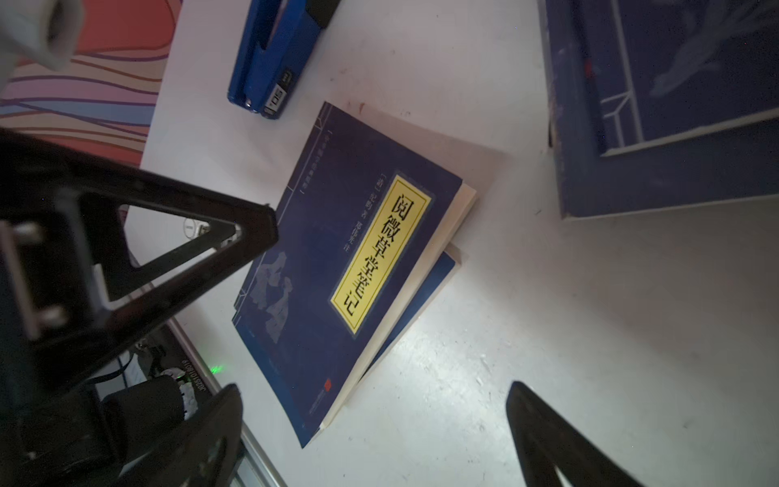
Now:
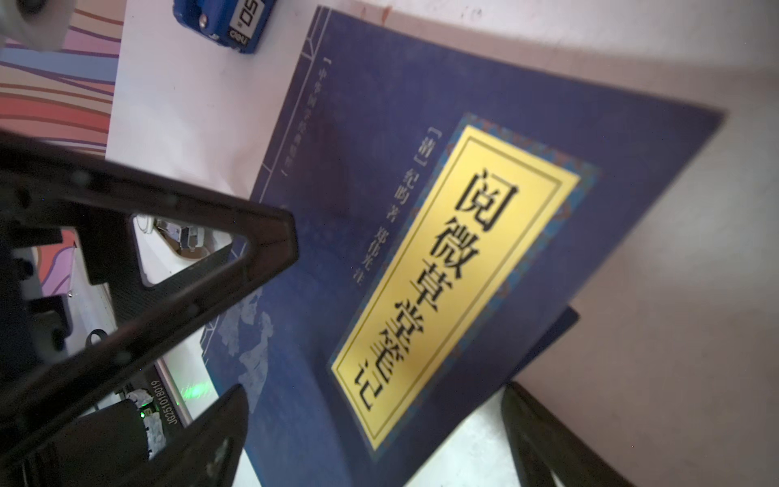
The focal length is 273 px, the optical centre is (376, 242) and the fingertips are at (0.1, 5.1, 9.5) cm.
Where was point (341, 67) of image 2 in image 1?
[338, 136]
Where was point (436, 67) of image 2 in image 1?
[385, 145]
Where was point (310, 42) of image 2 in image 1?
[320, 120]
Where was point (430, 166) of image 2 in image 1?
[381, 191]
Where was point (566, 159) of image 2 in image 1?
[427, 191]
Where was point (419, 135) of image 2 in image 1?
[377, 176]
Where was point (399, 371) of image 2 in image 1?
[367, 291]
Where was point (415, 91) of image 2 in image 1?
[378, 151]
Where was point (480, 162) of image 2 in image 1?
[401, 191]
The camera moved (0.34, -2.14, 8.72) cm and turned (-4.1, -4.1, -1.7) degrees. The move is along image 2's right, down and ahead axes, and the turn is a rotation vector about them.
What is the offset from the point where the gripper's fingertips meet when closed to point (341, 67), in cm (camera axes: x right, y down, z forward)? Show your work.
Same point in image 1: (338, 136)
Lens distortion: small
Without the rotation = (338, 136) rotated by (4.1, 4.1, 1.7) degrees = (360, 113)
Shift in y = 113 - 67 = 46 px
Pixels from centre = 113 - 242 = -129 px
Depth = (focal length · move down - pixels from centre · move ahead) / shift = (273 · (-2.14) - (-129) · 8.72) / 46 = (-584.22 - (-1124.88)) / 46 = 540.66 / 46 = 11.8 cm
Right of the camera ≈ -1.5 cm
Down from the camera ≈ -7.1 cm
From the fingertips = (right, down, depth) - fingertips = (-1.5, -7.1, 11.8) - (0.1, 5.1, 9.5) = (-1.6, -12.2, 2.3) cm
Between the fingers? no
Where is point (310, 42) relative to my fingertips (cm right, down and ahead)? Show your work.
Same point in image 1: (320, 120)
Lens distortion: small
Without the rotation = (320, 120) rotated by (4.1, 4.1, 1.7) degrees = (342, 96)
Shift in y = 96 - 42 = 54 px
Pixels from centre = 96 - 242 = -146 px
Depth = (focal length · move down - pixels from centre · move ahead) / shift = (273 · (-2.14) - (-146) · 8.72) / 54 = (-584.22 - (-1273.12)) / 54 = 688.9 / 54 = 12.8 cm
Right of the camera ≈ -3.0 cm
Down from the camera ≈ -8.8 cm
From the fingertips = (right, down, depth) - fingertips = (-3.0, -8.8, 12.8) - (0.1, 5.1, 9.5) = (-3.1, -13.9, 3.3) cm
Between the fingers? no
